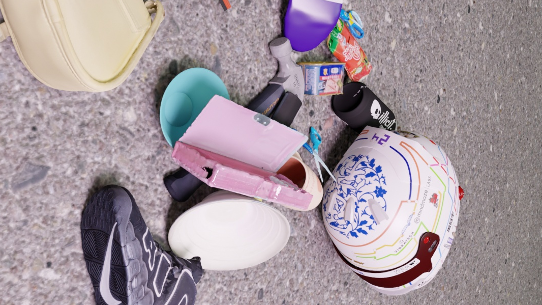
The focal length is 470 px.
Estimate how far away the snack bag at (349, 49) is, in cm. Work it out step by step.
Opposite edges: (333, 28), (364, 77)
True size ≈ 11.2 cm
Size in pixels = √((364 − 333)² + (77 − 28)²) = 58 px
Distance = focal length × true size ÷ size in pixels = 470 × 11.2 ÷ 58 = 90.8 cm
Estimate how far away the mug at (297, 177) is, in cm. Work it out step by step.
Opposite edges: (296, 152), (296, 210)
True size ≈ 10.2 cm
Size in pixels = 210 − 152 = 58 px
Distance = focal length × true size ÷ size in pixels = 470 × 10.2 ÷ 58 = 82.7 cm
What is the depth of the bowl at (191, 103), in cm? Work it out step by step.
Opposite edges: (162, 131), (222, 80)
True size ≈ 11.1 cm
Size in pixels = √((222 − 162)² + (131 − 80)²) = 79 px
Distance = focal length × true size ÷ size in pixels = 470 × 11.1 ÷ 79 = 66.0 cm
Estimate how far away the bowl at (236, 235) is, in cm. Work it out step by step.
Opposite edges: (168, 232), (290, 232)
True size ≈ 18.2 cm
Size in pixels = 290 − 168 = 122 px
Distance = focal length × true size ÷ size in pixels = 470 × 18.2 ÷ 122 = 70.1 cm
